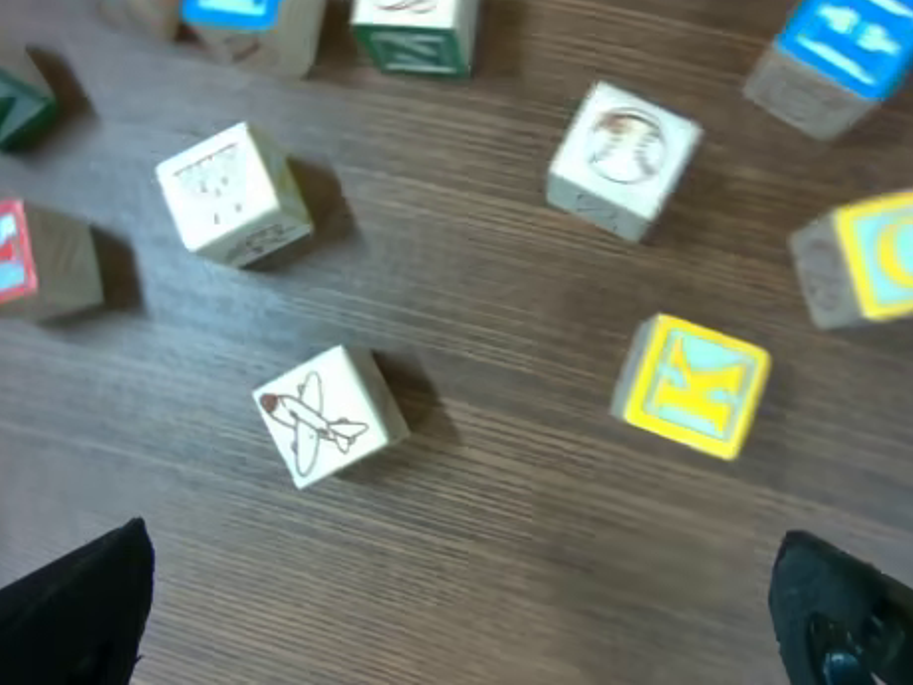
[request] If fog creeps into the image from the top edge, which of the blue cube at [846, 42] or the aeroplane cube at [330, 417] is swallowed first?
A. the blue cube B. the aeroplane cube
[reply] A
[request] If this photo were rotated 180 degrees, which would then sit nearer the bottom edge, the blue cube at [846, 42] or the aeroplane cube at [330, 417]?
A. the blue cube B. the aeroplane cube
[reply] A
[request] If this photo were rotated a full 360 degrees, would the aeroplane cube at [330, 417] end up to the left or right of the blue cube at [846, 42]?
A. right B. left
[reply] B
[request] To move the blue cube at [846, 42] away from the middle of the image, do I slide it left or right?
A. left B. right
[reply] B
